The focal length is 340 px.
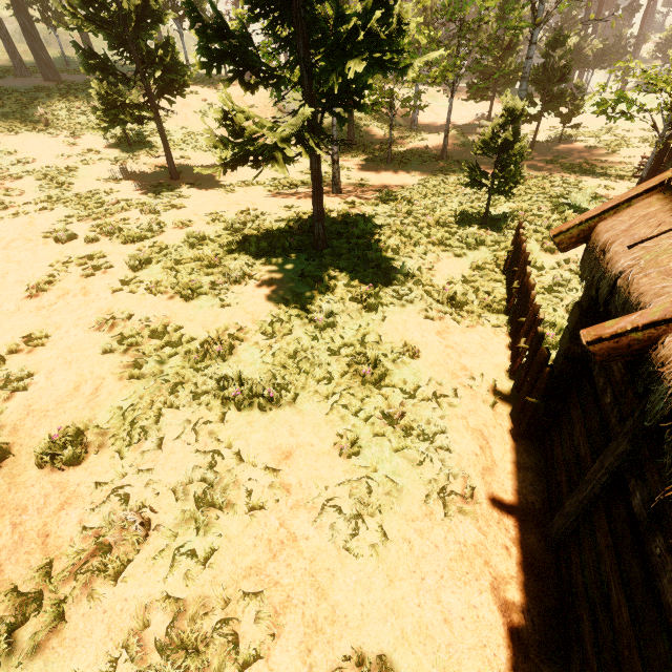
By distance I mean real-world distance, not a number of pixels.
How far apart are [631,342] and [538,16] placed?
2213 centimetres

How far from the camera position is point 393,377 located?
20.3 feet

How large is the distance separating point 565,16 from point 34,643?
210 ft

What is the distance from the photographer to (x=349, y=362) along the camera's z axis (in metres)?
6.35

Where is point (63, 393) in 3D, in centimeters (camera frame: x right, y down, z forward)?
(-471, 99, 580)

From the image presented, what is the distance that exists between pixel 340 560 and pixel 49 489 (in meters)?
3.98

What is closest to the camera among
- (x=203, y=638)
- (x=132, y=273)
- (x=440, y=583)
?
(x=203, y=638)

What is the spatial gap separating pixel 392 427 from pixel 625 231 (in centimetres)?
379

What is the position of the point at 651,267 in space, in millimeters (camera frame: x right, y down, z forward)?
(2575, -561, 2742)

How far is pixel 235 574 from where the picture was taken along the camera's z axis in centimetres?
379

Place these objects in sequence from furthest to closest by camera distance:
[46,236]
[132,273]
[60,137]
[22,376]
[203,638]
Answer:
[60,137] → [46,236] → [132,273] → [22,376] → [203,638]

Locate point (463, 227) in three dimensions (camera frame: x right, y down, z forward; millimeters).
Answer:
(4260, -3629, 11219)

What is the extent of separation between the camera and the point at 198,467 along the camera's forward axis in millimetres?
4676

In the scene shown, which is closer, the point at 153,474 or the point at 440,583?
the point at 440,583

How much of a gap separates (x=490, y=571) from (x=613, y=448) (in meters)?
2.04

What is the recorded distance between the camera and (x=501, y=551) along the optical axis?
13.8 ft

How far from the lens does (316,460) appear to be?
4871mm

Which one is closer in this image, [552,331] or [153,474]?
[153,474]

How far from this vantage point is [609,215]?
3.69 m

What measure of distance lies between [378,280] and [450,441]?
438cm

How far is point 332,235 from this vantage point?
9.70m

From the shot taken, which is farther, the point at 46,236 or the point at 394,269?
the point at 46,236

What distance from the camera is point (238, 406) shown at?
5.34 m
